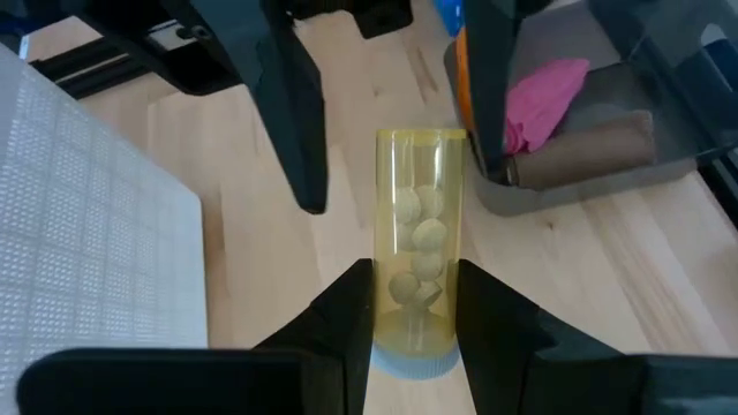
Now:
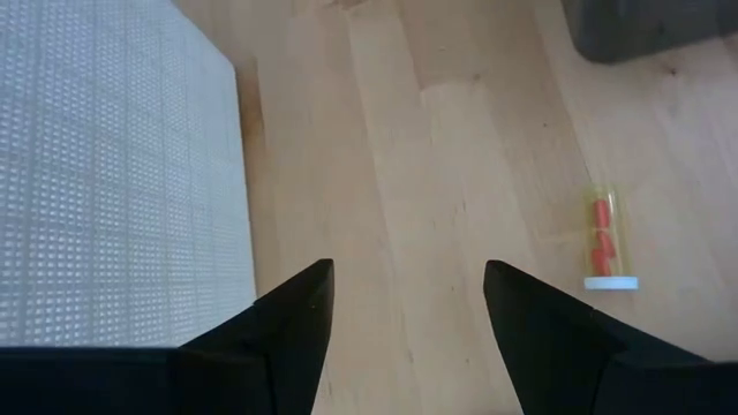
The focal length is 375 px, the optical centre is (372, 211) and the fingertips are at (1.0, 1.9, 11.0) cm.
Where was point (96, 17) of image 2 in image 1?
[87, 193]
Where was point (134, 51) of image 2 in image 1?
[116, 213]
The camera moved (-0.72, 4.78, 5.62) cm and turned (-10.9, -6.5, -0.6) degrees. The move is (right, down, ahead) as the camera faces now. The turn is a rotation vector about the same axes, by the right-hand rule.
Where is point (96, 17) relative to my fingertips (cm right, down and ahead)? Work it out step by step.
Match in image 1: (87, 193)
Lens distortion: small
Without the rotation = (87, 193) rotated by (10.9, 6.5, 0.6) degrees = (143, 121)
Parallax in y = 121 - 17 = 104 px
Pixels from centre = 121 - 211 = -90 px
Depth = (focal length · move down - pixels from centre · move ahead) / parallax = (375 · 4.78 - (-90) · 5.62) / 104 = (1792.5 - (-505.8)) / 104 = 2298.3 / 104 = 22.1 cm
Right of the camera ≈ -16.5 cm
Down from the camera ≈ -11.6 cm
Offset = (right, down, depth) - fingertips = (-16.5, -11.6, 22.1) - (1.0, 1.9, 11.0) = (-17.5, -13.5, 11.1) cm
Is that point where the fingertips would close? no
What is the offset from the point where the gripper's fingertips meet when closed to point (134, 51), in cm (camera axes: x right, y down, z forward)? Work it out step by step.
Match in image 1: (116, 213)
Lens distortion: small
Without the rotation = (116, 213) rotated by (10.9, 6.5, 0.6) degrees = (171, 141)
Parallax in y = 141 - 51 = 90 px
Pixels from centre = 141 - 211 = -70 px
Depth = (focal length · move down - pixels from centre · move ahead) / parallax = (375 · 4.78 - (-70) · 5.62) / 90 = (1792.5 - (-393.4)) / 90 = 2185.9 / 90 = 24.3 cm
Right of the camera ≈ -15.7 cm
Down from the camera ≈ -10.5 cm
Offset = (right, down, depth) - fingertips = (-15.7, -10.5, 24.3) - (1.0, 1.9, 11.0) = (-16.7, -12.4, 13.3) cm
Is that point where the fingertips would close? no
